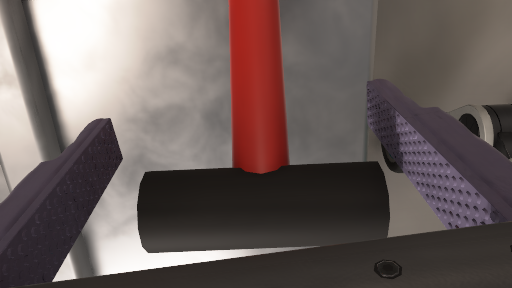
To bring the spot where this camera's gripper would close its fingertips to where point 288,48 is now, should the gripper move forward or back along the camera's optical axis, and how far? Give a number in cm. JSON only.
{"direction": "forward", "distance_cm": 22.9}

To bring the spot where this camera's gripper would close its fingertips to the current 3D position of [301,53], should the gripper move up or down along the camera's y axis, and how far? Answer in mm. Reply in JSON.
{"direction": "up", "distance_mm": 86}

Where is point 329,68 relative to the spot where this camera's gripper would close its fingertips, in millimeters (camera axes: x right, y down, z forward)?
(89, -71, 237)

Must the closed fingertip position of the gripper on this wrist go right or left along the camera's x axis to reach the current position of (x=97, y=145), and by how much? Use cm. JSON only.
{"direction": "left", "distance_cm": 6.4}

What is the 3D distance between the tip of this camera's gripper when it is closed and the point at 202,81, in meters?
0.255

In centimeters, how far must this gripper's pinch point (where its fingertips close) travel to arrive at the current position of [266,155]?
4.2

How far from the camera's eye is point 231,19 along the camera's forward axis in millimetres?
198

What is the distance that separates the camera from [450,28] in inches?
43.65

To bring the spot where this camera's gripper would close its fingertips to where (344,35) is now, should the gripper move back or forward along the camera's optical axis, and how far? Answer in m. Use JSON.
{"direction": "forward", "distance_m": 0.223}

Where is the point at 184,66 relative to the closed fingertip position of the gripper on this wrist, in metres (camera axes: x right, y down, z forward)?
(-0.071, -0.073, 0.236)

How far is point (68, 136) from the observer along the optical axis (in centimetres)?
47.6

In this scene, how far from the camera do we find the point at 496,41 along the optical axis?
3.684 feet

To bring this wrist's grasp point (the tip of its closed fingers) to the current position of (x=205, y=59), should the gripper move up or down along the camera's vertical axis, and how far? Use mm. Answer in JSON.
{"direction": "up", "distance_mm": 80}

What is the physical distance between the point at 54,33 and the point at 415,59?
981mm

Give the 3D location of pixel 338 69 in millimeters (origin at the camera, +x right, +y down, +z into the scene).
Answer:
(91, -82, 446)

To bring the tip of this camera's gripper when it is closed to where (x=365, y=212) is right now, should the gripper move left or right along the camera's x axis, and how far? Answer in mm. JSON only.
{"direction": "right", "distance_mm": 51}

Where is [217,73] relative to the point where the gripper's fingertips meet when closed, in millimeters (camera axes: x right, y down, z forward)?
(-35, -66, 239)

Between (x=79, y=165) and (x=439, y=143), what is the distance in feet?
0.444

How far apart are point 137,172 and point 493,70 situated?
108.3 cm

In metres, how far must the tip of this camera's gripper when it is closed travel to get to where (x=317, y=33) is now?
0.257
